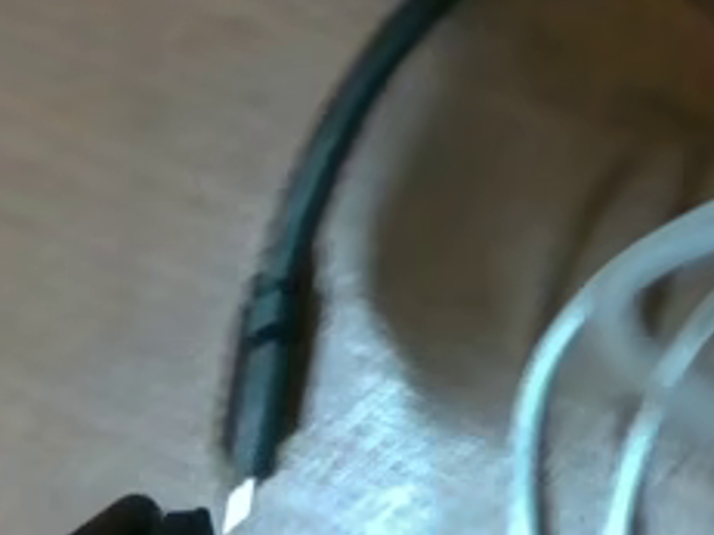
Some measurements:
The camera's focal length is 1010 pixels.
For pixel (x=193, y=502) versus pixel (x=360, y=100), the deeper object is pixel (x=193, y=502).
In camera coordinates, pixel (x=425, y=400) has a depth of 13.6cm.
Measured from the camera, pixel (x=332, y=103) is 13.0cm away.
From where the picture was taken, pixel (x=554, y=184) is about 12.5cm away.
